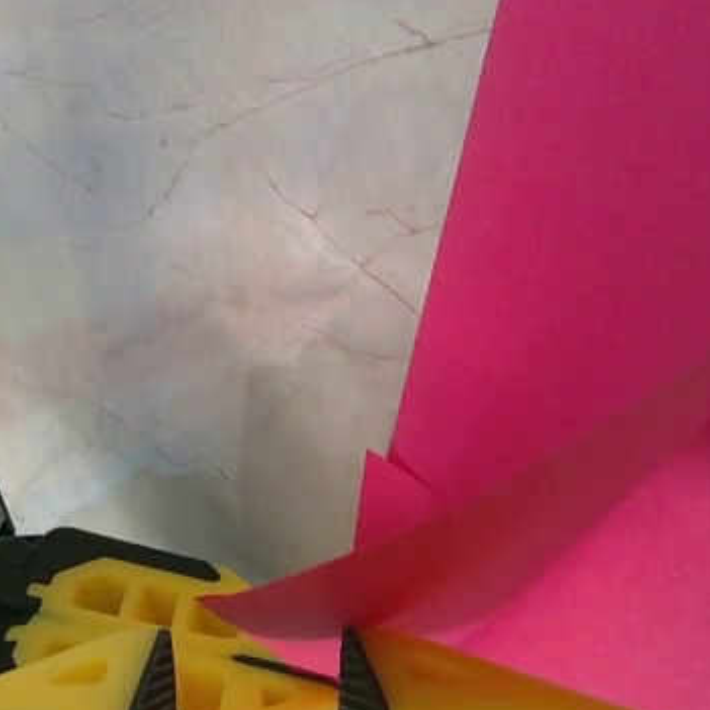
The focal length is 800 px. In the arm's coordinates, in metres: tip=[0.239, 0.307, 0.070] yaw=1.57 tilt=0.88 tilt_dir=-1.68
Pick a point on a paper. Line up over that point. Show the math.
Paper: at (678, 185)
Where the gripper would land: (307, 638)
Gap right in the picture ≈ 0.014 m
Gap up in the picture ≈ 0.051 m
Picture right, in the arm's axes = (cos(yaw), sin(yaw)) = (cos(1.57), sin(1.57)) = (0.001, 1.000)
Picture up, in the arm's axes = (-sin(yaw), cos(yaw)) = (-1.000, 0.001)
Move = gap right * picture right + gap up * picture up = 0.014 * (0.001, 1.000) + 0.051 * (-1.000, 0.001) = (-0.051, 0.014) m
Goal = tip + move = (0.239, 0.307) + (-0.051, 0.014) = (0.188, 0.321) m
Length of the move = sqrt((-0.051)^2 + 0.014^2) = 0.053 m
Lined up to begin with (within 0.02 m)? 0.053 >= 0.02, so no
